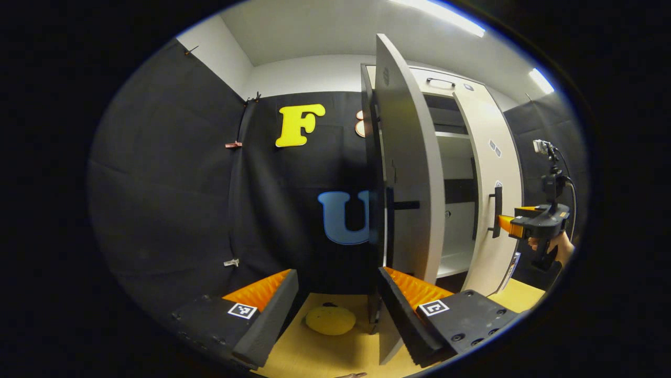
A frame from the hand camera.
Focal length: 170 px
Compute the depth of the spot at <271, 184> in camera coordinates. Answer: Approximately 83.4 cm.
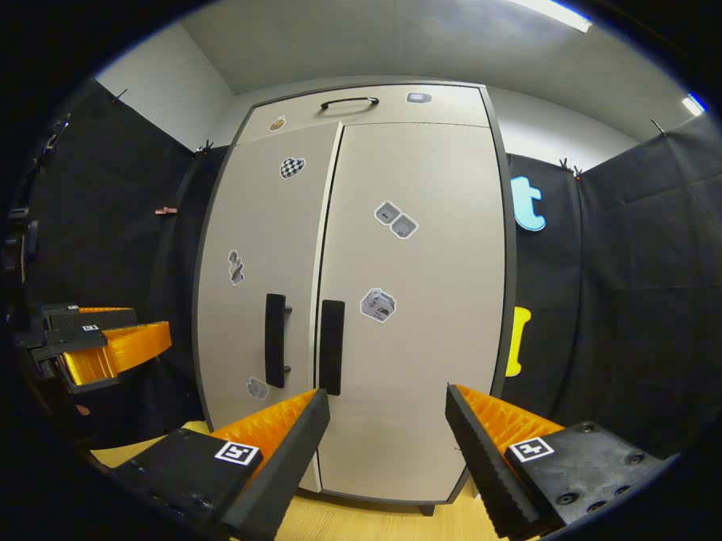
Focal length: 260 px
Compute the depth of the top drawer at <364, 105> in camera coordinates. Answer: Approximately 39.0 cm.
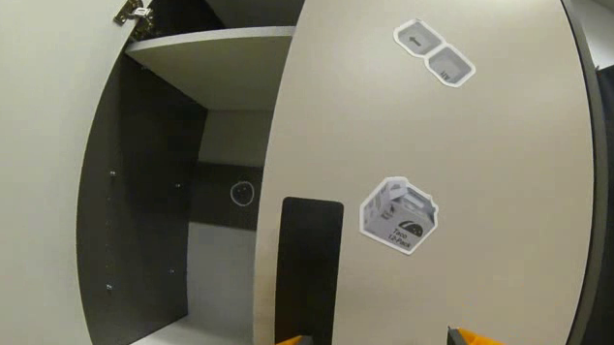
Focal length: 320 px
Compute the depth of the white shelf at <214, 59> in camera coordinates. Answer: Approximately 35.1 cm.
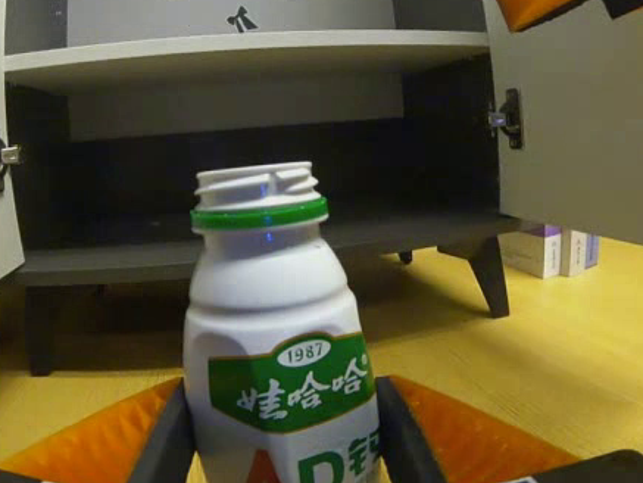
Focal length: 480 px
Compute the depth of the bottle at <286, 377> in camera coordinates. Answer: Approximately 11.0 cm.
